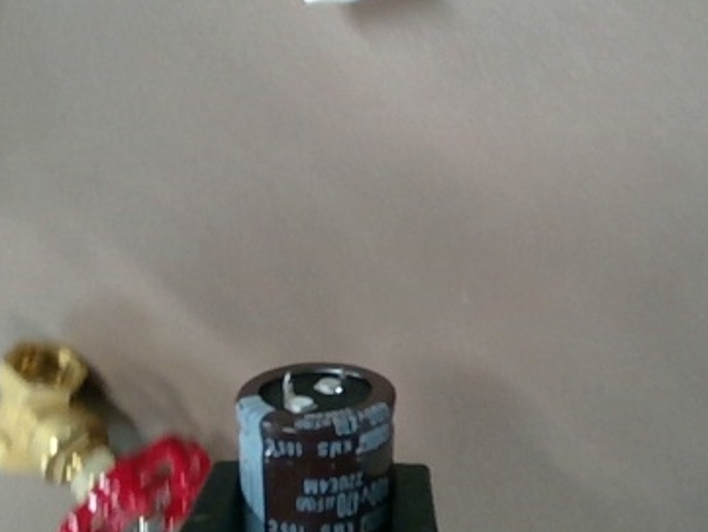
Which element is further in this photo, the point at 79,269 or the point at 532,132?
the point at 79,269

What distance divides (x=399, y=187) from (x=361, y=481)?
90mm

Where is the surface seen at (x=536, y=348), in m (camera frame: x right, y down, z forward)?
(0.049, 0.022, 0.204)

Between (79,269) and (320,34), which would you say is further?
(79,269)

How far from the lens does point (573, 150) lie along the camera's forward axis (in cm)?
18.9

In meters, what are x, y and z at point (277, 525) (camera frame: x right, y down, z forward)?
(-0.014, 0.047, 0.138)

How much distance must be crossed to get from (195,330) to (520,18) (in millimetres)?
130

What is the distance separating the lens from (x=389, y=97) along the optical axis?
0.20 m

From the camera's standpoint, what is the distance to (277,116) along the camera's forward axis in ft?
0.69

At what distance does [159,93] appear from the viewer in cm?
21.8

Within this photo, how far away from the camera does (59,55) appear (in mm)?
225

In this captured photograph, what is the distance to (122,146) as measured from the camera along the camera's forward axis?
0.23 meters

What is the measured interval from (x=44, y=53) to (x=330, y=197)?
9.8cm

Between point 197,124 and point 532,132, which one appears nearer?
point 532,132

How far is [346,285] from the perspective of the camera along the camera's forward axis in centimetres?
21.5

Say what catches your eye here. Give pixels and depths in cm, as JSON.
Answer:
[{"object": "dark maroon capacitor", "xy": [312, 523], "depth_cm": 13.7}]

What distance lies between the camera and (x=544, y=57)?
18.5cm

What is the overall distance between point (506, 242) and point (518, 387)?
41 millimetres
